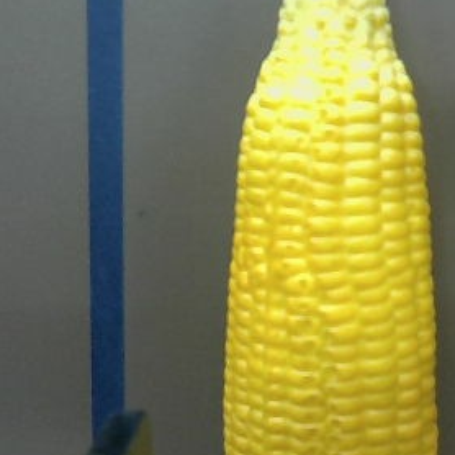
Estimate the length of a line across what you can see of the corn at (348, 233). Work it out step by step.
Real size: about 4.2 cm
Edge pixels: (234, 233), (427, 233)
Size in the image = 427 - 234 = 193 px
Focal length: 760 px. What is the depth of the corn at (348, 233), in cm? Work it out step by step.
Depth = focal length * real size / size in the image = 760 * 4.2 / 193 = 16.5 cm
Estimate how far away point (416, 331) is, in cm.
16.3
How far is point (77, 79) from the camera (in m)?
0.196
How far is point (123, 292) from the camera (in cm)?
20.6
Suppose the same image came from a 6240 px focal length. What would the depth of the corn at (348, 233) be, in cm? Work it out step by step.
Depth = focal length * real size / size in the image = 6240 * 4.2 / 193 = 135.8 cm
